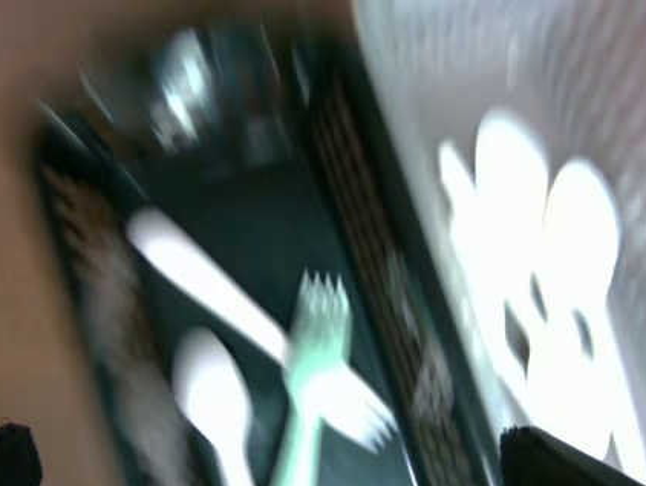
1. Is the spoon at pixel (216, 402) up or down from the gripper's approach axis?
down
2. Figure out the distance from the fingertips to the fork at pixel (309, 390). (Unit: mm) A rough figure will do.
~161 millimeters
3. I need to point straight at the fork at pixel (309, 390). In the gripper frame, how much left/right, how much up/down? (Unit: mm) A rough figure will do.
right: 24 millimeters / down: 91 millimeters
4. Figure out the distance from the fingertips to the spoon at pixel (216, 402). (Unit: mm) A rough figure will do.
~153 millimeters
